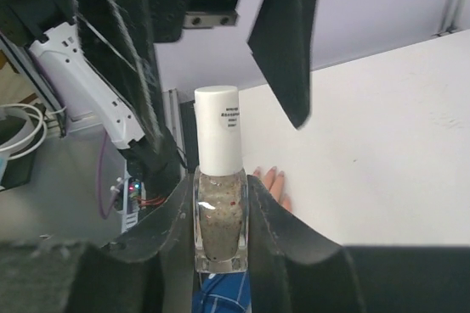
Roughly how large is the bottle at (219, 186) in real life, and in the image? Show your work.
Physical size ≈ 7.1 cm
Opposite edges: (217, 87), (222, 272)
Size in pixels = √((222 − 217)² + (272 − 87)²) = 185 px
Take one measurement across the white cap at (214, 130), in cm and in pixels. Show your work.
Physical size ≈ 1.5 cm
Opposite edges: (197, 132), (240, 129)
Size in pixels = √((240 − 197)² + (132 − 129)²) = 43 px
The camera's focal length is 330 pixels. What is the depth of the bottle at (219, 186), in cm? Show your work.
Distance = focal length × physical size / size in pixels = 330 × 7.1 / 185 = 12.7 cm
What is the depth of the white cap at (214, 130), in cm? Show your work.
Distance = focal length × physical size / size in pixels = 330 × 1.5 / 43 = 11.5 cm
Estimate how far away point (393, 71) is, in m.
0.747
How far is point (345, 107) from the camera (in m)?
0.698
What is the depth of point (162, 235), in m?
0.083
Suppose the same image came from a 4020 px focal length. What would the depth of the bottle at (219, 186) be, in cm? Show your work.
Distance = focal length × physical size / size in pixels = 4020 × 7.1 / 185 = 154.3 cm
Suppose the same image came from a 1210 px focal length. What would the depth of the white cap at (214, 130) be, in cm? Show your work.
Distance = focal length × physical size / size in pixels = 1210 × 1.5 / 43 = 42.2 cm
